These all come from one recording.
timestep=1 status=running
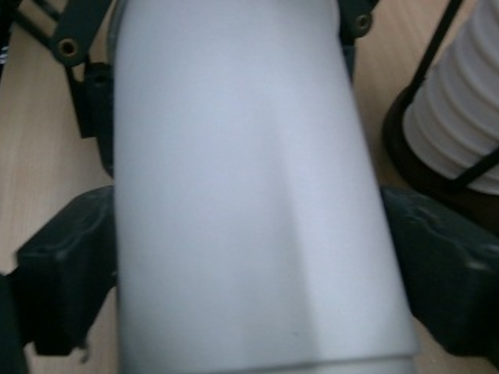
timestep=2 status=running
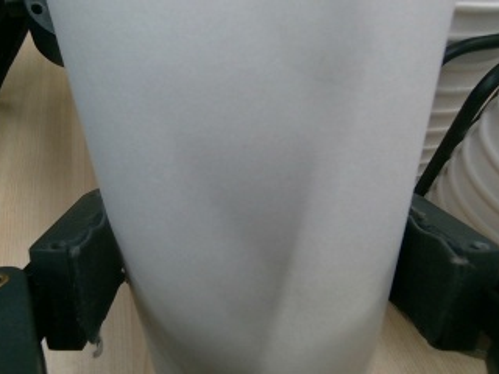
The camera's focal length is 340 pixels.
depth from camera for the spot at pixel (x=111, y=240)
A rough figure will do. 75 millimetres
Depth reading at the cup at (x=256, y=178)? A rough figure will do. 52 millimetres
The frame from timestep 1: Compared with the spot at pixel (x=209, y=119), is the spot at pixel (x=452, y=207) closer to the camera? no
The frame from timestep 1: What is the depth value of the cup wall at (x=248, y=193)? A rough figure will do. 70 millimetres
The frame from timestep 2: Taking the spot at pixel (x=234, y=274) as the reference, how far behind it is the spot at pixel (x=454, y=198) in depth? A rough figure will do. 107 millimetres
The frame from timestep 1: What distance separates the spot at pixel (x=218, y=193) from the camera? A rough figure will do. 69 millimetres
